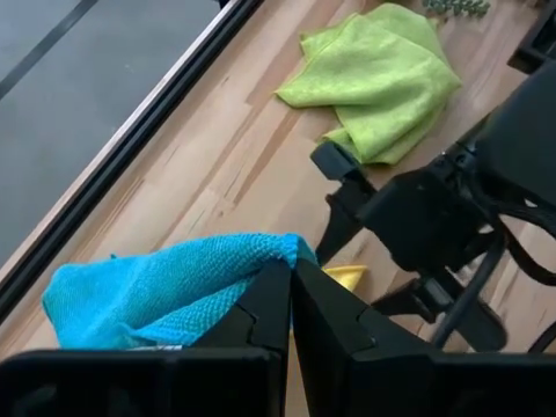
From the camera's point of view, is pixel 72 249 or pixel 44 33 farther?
pixel 44 33

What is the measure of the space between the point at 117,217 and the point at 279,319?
393 mm

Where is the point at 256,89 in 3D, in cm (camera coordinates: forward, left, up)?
(46.8, 2.7, 14.8)

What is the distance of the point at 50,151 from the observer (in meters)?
1.454

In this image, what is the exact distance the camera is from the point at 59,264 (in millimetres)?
397

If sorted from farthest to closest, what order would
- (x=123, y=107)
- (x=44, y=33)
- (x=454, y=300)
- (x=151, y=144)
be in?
1. (x=44, y=33)
2. (x=123, y=107)
3. (x=151, y=144)
4. (x=454, y=300)

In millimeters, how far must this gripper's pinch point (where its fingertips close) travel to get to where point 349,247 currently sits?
294

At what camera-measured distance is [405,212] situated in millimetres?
211

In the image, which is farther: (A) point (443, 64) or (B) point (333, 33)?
(B) point (333, 33)

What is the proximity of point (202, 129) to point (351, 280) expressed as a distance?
0.247 metres

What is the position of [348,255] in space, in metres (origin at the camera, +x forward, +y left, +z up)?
(0.392, -0.072, -0.049)

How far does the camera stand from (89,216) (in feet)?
1.370

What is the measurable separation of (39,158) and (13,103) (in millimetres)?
324

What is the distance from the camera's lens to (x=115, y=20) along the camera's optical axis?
1677mm

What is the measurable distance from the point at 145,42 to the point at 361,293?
162.7cm

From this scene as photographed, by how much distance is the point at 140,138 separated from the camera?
0.440 meters

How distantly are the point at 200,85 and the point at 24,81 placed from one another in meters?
1.550

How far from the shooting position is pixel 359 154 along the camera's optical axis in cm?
41.2

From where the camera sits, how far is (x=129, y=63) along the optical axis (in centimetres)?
158.4

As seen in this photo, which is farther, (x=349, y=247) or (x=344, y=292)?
(x=349, y=247)

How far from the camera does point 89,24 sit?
5.492ft

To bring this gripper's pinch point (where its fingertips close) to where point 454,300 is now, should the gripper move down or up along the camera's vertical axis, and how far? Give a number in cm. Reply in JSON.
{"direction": "down", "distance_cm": 3.3}

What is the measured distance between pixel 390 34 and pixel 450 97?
0.103 metres

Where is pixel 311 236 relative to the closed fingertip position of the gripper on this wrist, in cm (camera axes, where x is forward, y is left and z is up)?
(29.1, -2.9, -1.0)

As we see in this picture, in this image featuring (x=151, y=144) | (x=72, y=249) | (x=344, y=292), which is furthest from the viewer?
(x=151, y=144)

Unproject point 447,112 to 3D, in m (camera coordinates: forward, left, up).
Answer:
(0.445, -0.197, 0.111)

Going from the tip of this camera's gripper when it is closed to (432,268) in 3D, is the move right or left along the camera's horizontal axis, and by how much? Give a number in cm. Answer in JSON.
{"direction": "right", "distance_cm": 8.3}
